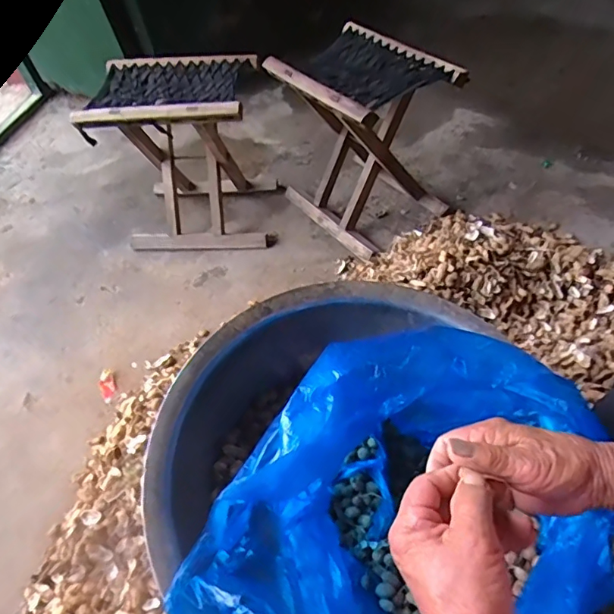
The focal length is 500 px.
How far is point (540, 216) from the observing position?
1047 millimetres

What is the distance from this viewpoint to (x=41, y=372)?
0.943m

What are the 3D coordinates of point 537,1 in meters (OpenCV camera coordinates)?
(0.554, -0.737, 1.197)

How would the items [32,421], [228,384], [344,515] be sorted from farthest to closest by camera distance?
1. [32,421]
2. [228,384]
3. [344,515]

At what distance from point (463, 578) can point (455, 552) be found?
0.045ft

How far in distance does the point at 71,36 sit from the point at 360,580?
1.462 m

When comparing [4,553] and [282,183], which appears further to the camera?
[282,183]

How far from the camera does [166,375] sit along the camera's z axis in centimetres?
88.2

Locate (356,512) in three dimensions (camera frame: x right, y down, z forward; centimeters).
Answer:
(5.6, 23.3, 56.3)

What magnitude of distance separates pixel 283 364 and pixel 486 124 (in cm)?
90.9

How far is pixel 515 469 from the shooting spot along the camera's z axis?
342 millimetres

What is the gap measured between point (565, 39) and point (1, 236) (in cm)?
142.0

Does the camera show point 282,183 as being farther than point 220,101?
Yes

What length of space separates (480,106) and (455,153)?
18.4 centimetres

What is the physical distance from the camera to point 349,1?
170.3 cm

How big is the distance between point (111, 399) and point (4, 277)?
17.34 inches

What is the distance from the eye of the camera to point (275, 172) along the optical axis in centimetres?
127.5

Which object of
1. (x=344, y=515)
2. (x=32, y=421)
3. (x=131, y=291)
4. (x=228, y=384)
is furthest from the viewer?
(x=131, y=291)

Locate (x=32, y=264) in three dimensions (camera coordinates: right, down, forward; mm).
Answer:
(-620, -95, 1124)

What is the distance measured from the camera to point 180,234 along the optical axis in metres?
1.116

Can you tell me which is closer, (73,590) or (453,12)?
(73,590)

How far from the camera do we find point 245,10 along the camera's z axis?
186.7 cm

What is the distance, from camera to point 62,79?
4.809ft
